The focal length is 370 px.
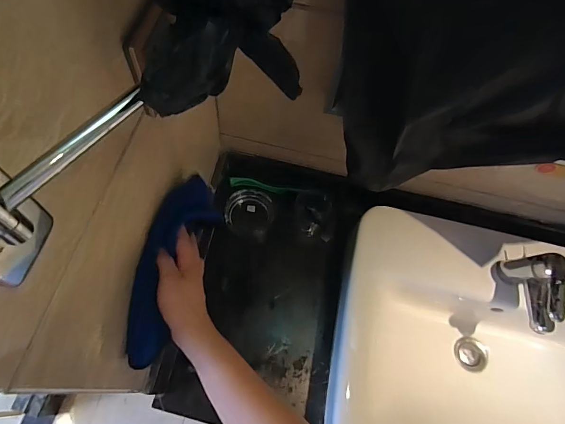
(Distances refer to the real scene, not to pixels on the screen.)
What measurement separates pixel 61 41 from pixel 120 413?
132.1cm

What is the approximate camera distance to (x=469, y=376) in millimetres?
727

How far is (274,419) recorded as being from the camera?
379 mm

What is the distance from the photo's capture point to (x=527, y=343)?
0.707 m

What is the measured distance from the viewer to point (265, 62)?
250 millimetres

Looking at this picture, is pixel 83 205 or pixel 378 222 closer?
pixel 83 205

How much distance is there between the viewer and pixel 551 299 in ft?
1.820

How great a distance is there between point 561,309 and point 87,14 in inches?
26.17

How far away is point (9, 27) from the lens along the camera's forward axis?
0.580 feet

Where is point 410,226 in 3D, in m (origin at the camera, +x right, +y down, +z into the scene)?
(0.230, 0.025, 0.676)

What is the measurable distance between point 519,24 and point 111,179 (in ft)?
1.365

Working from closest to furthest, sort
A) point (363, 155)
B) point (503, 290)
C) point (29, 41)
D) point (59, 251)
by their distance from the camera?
point (29, 41), point (59, 251), point (363, 155), point (503, 290)

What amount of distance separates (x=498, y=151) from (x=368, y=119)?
20.0 cm

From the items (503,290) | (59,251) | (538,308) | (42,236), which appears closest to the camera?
(42,236)

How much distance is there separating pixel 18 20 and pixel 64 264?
0.560 ft

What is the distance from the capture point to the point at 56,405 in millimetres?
1191

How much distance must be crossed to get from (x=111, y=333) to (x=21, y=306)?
17.8 cm

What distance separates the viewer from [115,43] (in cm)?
27.3

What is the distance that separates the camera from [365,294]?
2.155ft

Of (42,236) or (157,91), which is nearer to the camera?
(157,91)

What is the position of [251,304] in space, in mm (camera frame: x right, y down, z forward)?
(-63, 175, 710)

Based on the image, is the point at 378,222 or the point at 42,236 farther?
the point at 378,222

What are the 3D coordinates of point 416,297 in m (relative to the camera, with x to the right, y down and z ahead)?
(0.249, 0.159, 0.710)
